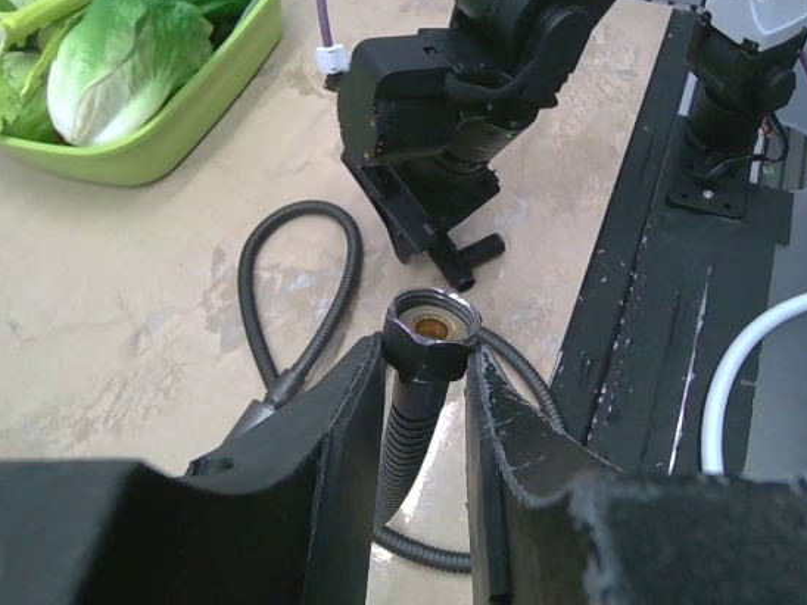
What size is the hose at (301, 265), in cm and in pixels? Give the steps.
Physical span ≈ 16.3 cm
Endpoints: (253, 355), (334, 204)
Apparent span = sqrt((334 - 253)^2 + (355 - 204)^2) = 171 px
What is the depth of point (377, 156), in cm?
32.7
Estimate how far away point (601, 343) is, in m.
0.477
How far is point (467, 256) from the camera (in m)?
0.518
